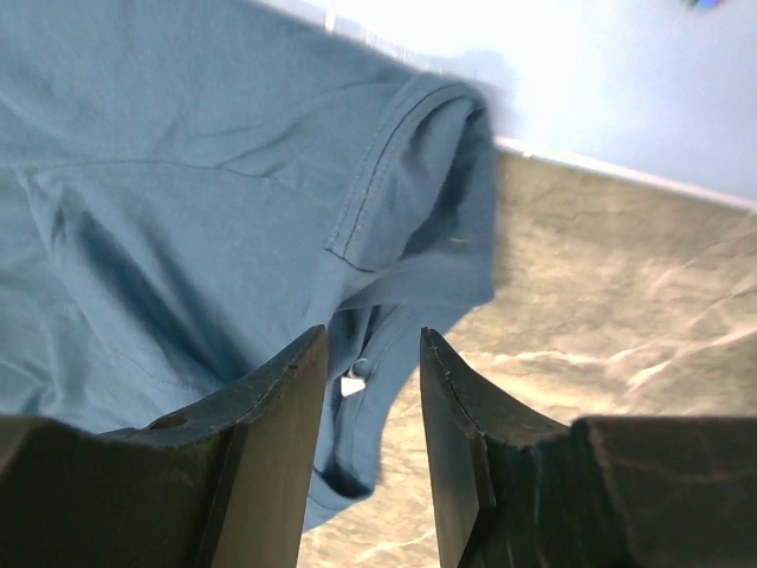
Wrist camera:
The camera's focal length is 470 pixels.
Question: Gripper pointing at the t-shirt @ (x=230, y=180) with under 50 mm of offset from its axis?
Answer: Nope

Question: Estimate how far from the lens the t-shirt is. A rough figure will do. Tell me briefly.
Answer: The t-shirt appears at a camera distance of 218 mm.

